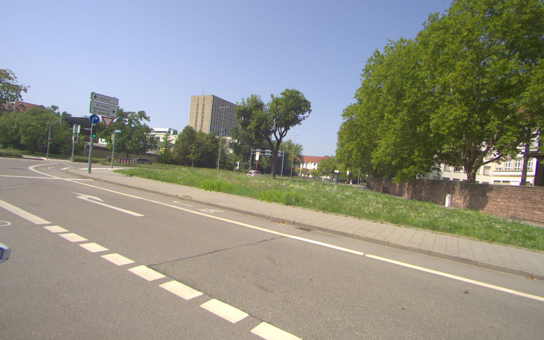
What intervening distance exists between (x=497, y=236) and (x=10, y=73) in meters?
88.9

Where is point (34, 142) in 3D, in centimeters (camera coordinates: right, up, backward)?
(-4129, 587, -4828)

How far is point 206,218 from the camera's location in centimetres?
851

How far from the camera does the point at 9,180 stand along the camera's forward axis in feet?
37.8

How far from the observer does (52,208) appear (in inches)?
280

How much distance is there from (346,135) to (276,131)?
714 inches

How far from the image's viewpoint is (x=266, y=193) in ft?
45.5

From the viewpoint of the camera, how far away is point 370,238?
26.4ft

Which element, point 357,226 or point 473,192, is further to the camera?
point 473,192

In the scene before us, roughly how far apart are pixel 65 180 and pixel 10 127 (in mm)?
43452

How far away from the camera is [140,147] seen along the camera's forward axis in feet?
178

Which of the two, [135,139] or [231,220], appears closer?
[231,220]

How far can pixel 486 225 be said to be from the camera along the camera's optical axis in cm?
1099

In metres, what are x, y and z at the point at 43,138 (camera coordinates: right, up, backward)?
(-36.77, 5.98, -44.71)

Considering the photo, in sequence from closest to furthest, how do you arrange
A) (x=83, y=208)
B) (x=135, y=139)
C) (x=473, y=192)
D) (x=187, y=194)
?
(x=83, y=208), (x=187, y=194), (x=473, y=192), (x=135, y=139)

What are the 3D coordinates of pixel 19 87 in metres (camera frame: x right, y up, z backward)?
(-57.37, 19.49, -63.14)

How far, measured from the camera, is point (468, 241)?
878 centimetres

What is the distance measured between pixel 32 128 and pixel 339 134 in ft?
159

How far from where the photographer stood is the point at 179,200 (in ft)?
39.5

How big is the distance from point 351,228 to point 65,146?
5997 cm

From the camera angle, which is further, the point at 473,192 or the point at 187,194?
the point at 473,192

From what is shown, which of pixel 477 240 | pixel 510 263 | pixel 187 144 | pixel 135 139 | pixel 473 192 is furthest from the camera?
pixel 187 144

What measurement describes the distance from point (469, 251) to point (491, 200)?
56.7ft
